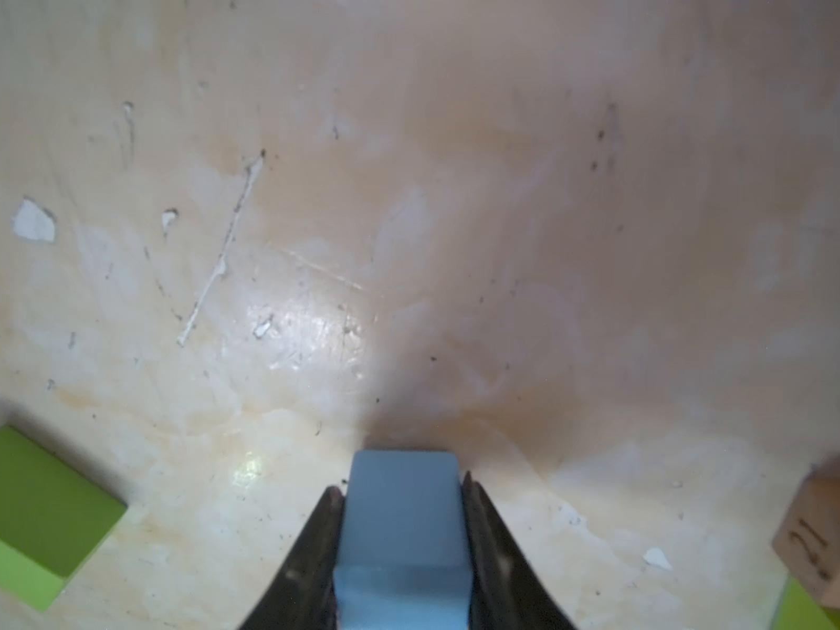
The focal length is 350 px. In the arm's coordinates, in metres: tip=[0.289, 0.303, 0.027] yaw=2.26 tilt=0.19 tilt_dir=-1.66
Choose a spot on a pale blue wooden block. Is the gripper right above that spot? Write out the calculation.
Pale blue wooden block: at (403, 529)
Where the gripper would land: (405, 507)
Gap right in the image ≈ 0.001 m
Gap up in the image ≈ 0.008 m (as if seen from straight overhead; perspective puts the point's pixel below the landing spot)
Image right, in the arm's axes = (cos(yaw), sin(yaw)) = (cos(2.26), sin(2.26)) = (-0.636, 0.772)
Image up, in the arm's axes = (-sin(yaw), cos(yaw)) = (-0.772, -0.636)
Move = gap right × image right + gap up × image up = 0.001 × (-0.636, 0.772) + 0.008 × (-0.772, -0.636) = (-0.007, -0.004) m
Goal = tip + move = (0.289, 0.303) + (-0.007, -0.004) = (0.282, 0.299) m
Length of the move = √((-0.007)² + (-0.004)²) = 0.008 m
Lined up (within 0.02 m)? 0.008 < 0.02, so yes
